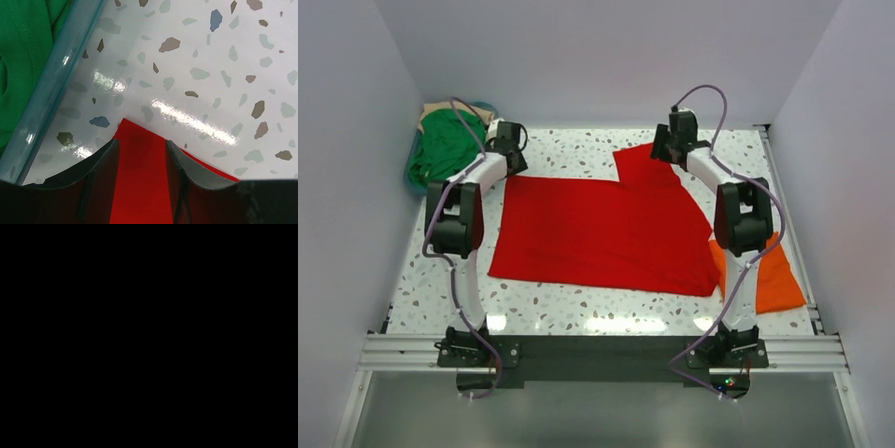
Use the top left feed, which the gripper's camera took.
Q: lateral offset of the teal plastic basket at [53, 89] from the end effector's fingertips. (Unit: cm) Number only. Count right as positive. -4.3
